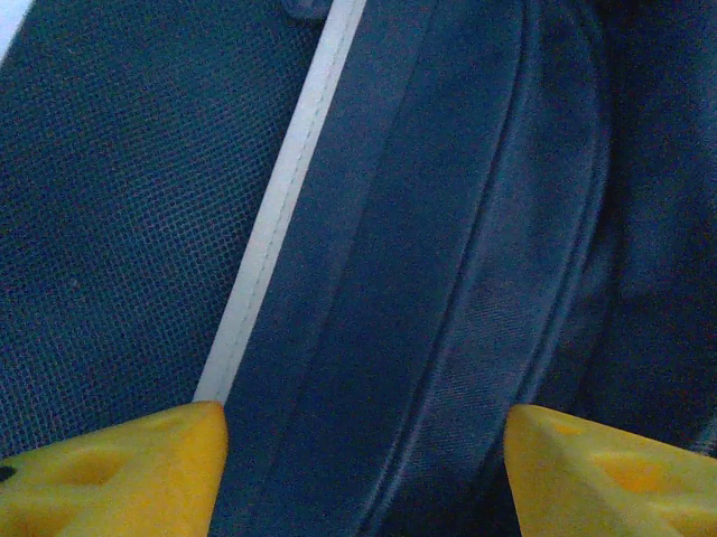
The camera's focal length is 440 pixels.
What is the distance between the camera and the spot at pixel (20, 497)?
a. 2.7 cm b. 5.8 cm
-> b
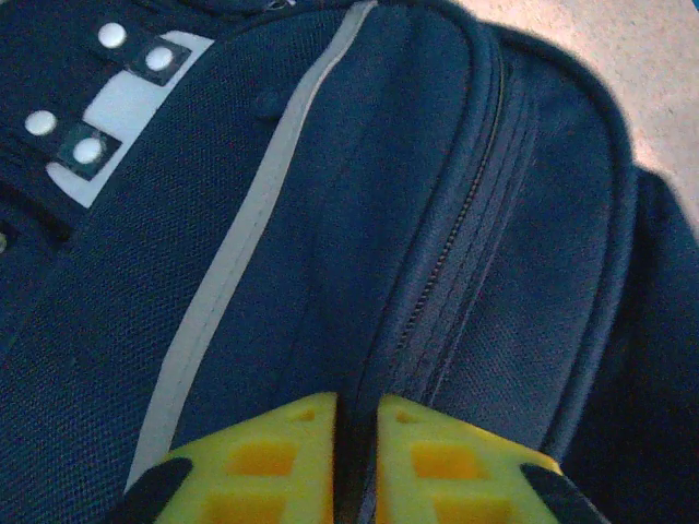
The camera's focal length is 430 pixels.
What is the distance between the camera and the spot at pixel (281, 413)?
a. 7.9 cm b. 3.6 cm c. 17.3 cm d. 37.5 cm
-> a
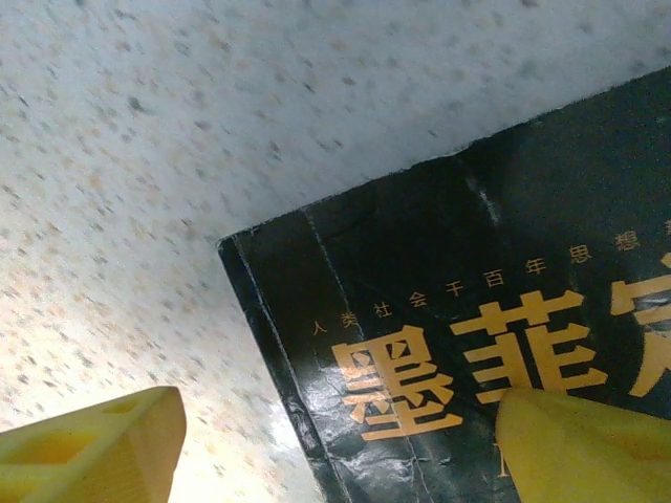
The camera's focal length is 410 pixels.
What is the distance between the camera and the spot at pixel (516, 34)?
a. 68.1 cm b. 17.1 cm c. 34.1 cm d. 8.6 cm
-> d
